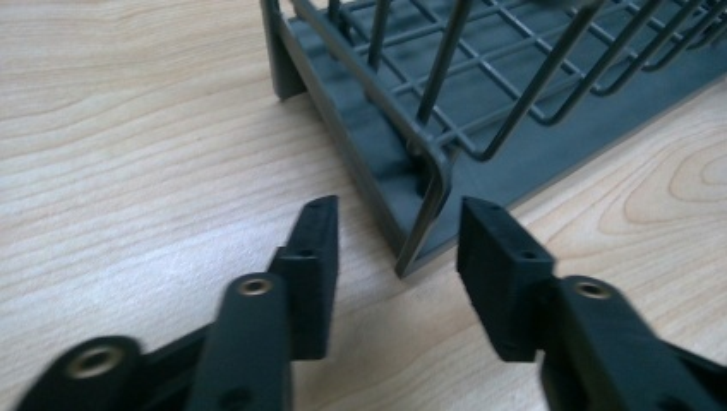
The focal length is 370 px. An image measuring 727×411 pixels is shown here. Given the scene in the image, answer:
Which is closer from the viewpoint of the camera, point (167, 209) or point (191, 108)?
point (167, 209)

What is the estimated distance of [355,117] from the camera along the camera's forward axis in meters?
0.105

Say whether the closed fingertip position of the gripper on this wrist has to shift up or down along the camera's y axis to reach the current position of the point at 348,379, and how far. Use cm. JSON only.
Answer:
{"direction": "down", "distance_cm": 4.5}

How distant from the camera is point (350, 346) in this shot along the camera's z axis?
11.4 centimetres

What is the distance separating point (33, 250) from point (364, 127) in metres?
0.113

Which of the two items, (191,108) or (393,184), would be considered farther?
(191,108)

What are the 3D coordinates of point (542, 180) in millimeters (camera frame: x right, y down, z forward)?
(64, -9, 131)

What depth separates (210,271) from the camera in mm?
121

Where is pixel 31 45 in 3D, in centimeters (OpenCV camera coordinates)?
(-14.2, -6.9, 15.8)

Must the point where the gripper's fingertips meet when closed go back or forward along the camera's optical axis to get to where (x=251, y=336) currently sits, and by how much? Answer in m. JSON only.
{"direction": "back", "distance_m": 0.058}

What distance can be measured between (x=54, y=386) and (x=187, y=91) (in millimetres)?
135

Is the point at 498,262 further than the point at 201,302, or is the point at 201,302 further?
the point at 201,302

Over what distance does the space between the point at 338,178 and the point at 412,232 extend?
0.061 meters

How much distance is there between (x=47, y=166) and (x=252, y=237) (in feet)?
0.262

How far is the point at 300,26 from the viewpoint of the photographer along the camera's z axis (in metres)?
0.114

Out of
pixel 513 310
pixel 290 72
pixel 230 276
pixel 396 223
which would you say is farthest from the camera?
pixel 290 72

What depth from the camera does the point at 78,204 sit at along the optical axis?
0.127 metres

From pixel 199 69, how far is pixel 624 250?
191 mm

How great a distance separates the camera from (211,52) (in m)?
0.170

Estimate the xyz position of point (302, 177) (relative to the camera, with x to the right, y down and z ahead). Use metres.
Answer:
(-0.023, -0.011, 0.143)

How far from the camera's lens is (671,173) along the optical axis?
16.4cm

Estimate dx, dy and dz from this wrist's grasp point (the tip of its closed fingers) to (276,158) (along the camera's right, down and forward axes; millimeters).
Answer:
(-44, -25, 34)

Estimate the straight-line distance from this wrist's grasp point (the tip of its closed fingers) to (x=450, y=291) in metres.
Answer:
0.033

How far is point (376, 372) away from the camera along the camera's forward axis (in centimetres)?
11.2

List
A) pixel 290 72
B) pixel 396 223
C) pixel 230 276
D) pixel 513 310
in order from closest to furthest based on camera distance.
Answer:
pixel 513 310, pixel 396 223, pixel 230 276, pixel 290 72

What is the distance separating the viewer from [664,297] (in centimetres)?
13.4

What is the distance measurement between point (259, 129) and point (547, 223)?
4.75 inches
